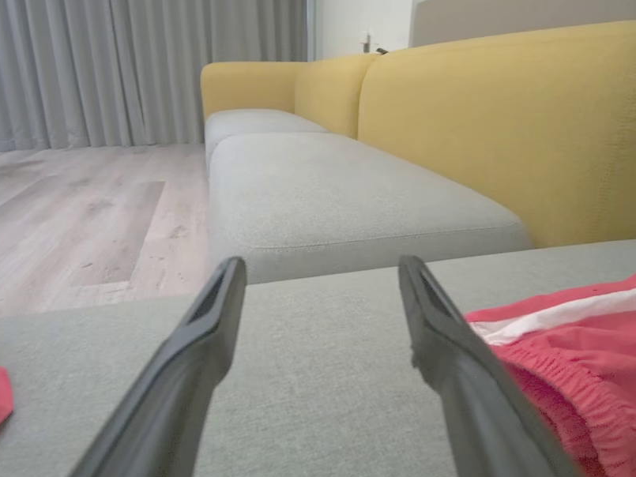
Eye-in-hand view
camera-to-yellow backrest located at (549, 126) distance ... 27.6 inches.
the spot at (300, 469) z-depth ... 7.5 inches.
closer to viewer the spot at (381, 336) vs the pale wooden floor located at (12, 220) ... The spot at (381, 336).
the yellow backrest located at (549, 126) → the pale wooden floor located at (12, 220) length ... 76.7 inches.
